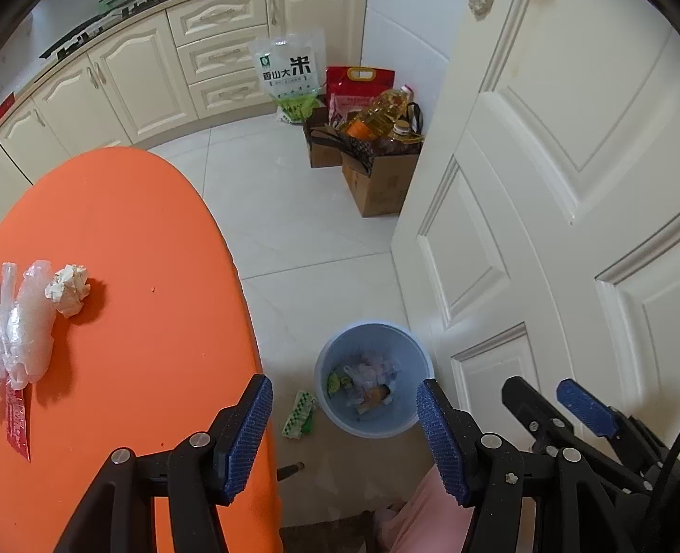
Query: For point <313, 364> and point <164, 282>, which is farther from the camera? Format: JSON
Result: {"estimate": "point <313, 364>"}
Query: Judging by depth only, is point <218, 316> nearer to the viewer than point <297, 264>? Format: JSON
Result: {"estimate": true}
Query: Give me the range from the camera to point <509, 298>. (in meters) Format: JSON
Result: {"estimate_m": 0.396}
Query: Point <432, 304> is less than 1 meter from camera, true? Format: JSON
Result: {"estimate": true}
